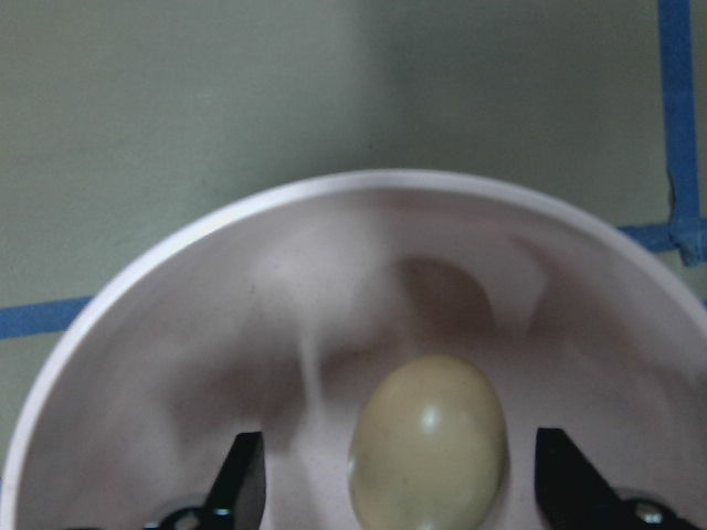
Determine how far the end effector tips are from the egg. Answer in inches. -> About 1.3 inches.
